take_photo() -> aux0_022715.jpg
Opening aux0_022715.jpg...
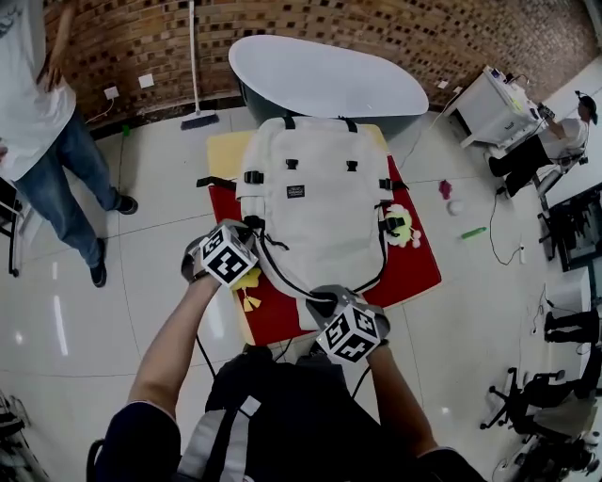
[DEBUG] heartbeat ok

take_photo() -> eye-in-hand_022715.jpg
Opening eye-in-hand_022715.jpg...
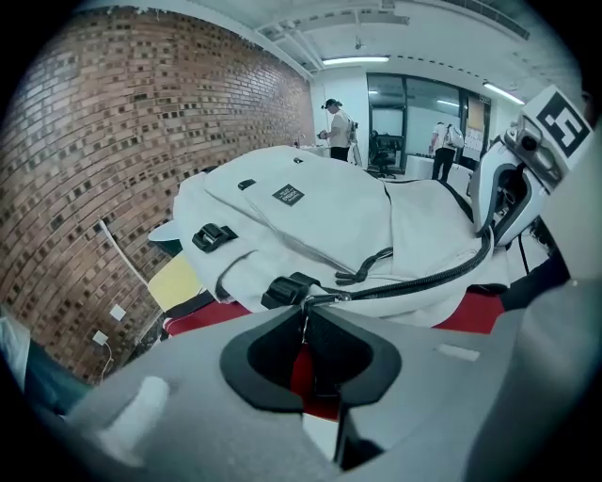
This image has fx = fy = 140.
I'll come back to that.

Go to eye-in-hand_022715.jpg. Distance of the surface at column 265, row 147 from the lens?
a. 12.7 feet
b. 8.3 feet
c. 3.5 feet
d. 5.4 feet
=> d
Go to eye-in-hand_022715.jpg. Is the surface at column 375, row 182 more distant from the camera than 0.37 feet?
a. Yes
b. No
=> a
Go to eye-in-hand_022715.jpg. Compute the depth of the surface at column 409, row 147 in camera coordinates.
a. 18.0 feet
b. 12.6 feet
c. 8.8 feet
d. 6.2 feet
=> c
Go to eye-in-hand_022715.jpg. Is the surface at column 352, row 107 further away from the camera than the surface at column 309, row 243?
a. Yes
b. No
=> a
